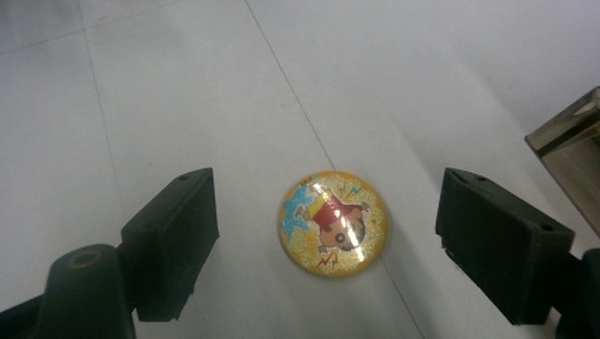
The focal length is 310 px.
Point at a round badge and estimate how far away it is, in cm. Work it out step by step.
Position in the image: (331, 213)
Opposite edges: (279, 223), (387, 223)
Size in the image = 387 − 279 = 108 px
Real size ≈ 4.3 cm
Depth = focal length × real size / size in the image = 310 × 4.3 / 108 = 12.3 cm
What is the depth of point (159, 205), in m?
0.07
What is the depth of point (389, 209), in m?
0.13
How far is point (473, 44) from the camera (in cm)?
16.5
